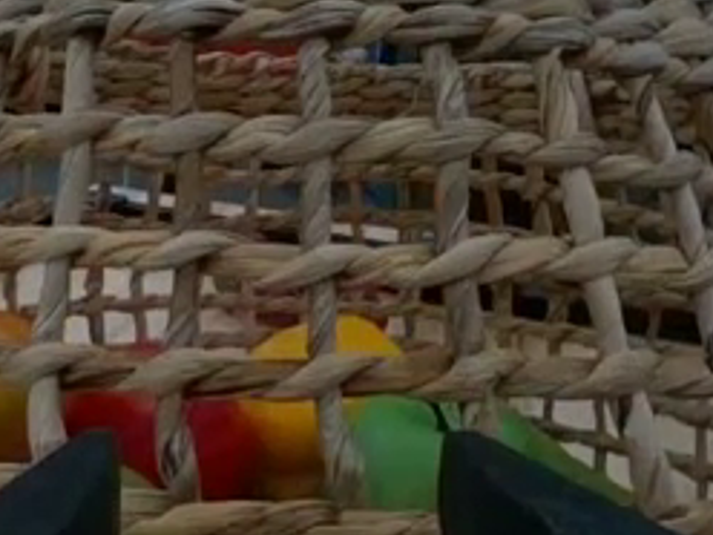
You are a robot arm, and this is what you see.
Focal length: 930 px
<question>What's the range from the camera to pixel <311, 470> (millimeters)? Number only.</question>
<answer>137</answer>
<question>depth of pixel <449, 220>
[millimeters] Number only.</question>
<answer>133</answer>
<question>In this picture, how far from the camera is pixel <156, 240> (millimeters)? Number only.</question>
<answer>129</answer>
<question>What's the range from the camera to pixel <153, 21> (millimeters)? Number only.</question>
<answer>144</answer>
